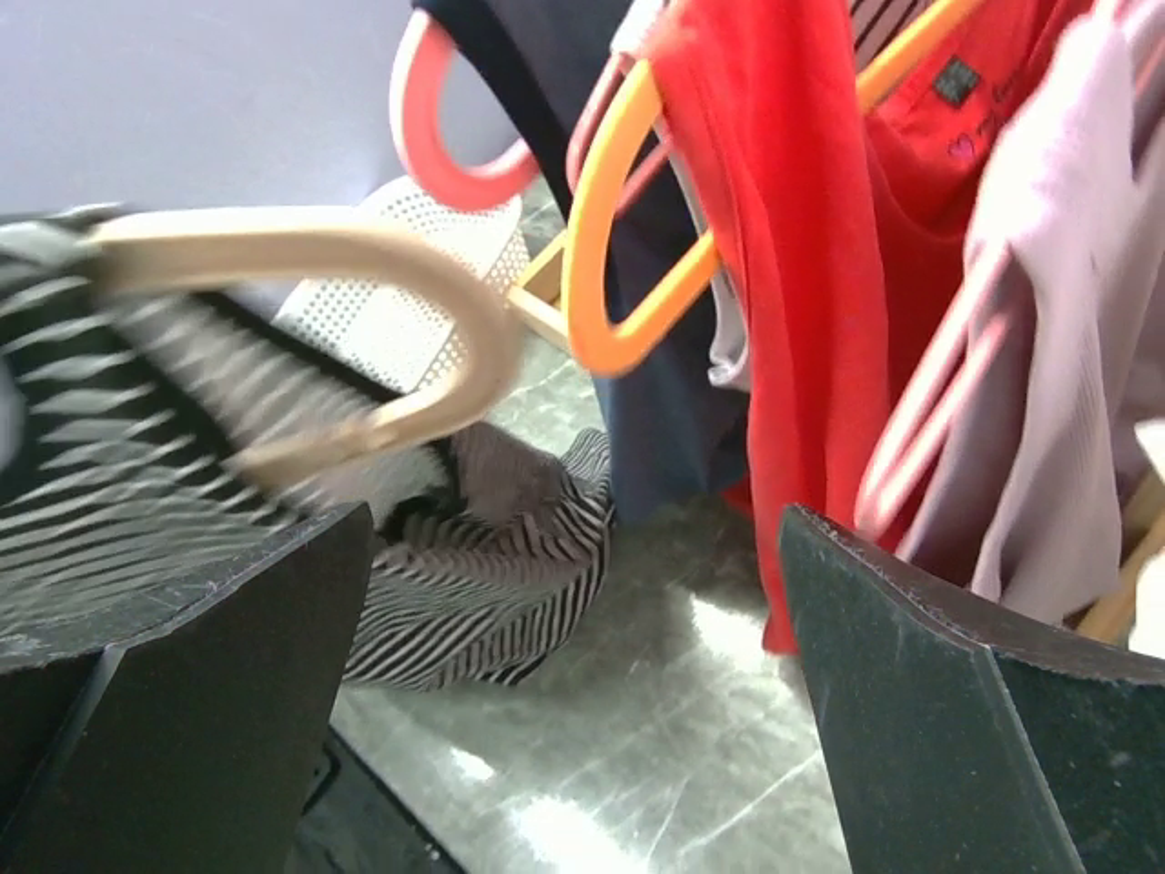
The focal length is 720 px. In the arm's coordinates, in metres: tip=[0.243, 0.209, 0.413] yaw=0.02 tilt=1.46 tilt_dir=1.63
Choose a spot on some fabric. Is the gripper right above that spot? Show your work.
Fabric: pixel (142, 392)
Spot straight below the gripper: (815, 779)
Error right in the image ≈ -0.097 m
Error up in the image ≈ 0.035 m
Image right, in the arm's axes = (cos(yaw), sin(yaw)) = (cos(0.02), sin(0.02)) = (1.000, 0.020)
Image up, in the arm's axes = (-sin(yaw), cos(yaw)) = (-0.020, 1.000)
Move = error right × image right + error up × image up = -0.097 × (1.000, 0.020) + 0.035 × (-0.020, 1.000) = (-0.098, 0.033) m
Target = tip + move = (0.243, 0.209) + (-0.098, 0.033) = (0.145, 0.242) m
Length of the move = √((-0.098)² + 0.033²) = 0.103 m
Lined up (within 0.02 m)? 0.103 ≥ 0.02, so no
